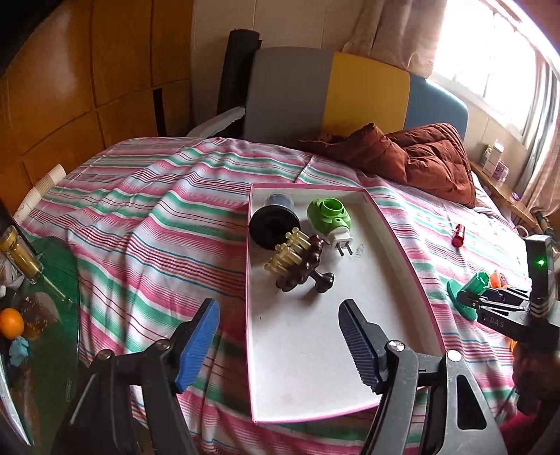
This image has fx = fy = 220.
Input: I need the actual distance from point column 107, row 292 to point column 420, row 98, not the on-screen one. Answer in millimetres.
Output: 1230 millimetres
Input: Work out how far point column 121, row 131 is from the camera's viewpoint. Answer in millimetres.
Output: 697 millimetres
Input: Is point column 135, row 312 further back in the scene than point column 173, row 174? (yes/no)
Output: No
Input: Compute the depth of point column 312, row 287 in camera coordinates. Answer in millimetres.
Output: 228 millimetres
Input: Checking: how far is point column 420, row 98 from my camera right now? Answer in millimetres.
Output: 660 millimetres
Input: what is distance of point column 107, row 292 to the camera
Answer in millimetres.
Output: 195 millimetres
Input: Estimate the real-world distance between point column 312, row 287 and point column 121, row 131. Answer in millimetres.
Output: 1064 millimetres
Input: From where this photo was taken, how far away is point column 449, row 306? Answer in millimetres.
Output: 205 millimetres
